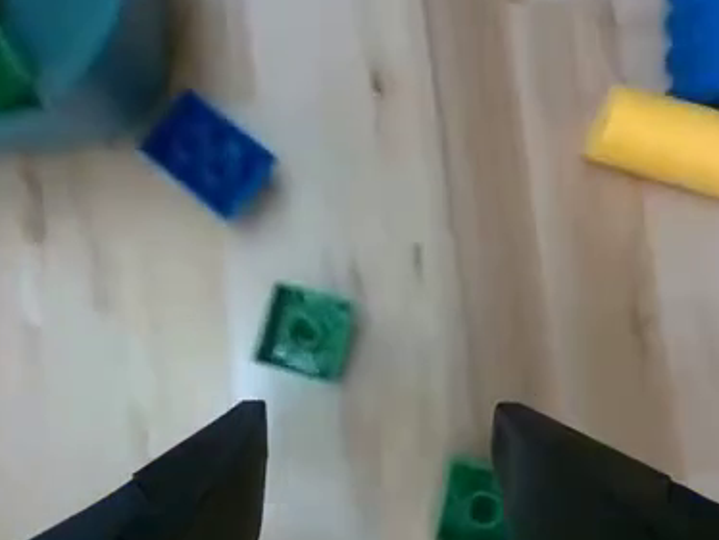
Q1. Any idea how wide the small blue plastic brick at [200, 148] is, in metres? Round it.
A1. 0.03 m

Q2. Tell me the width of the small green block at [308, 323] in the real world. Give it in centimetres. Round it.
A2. 3 cm

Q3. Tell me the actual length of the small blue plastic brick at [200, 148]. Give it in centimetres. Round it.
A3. 5 cm

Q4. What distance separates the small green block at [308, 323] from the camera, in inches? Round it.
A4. 9 in

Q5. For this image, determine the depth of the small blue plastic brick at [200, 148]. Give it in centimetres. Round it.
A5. 24 cm

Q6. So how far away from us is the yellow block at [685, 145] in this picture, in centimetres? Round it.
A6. 23 cm

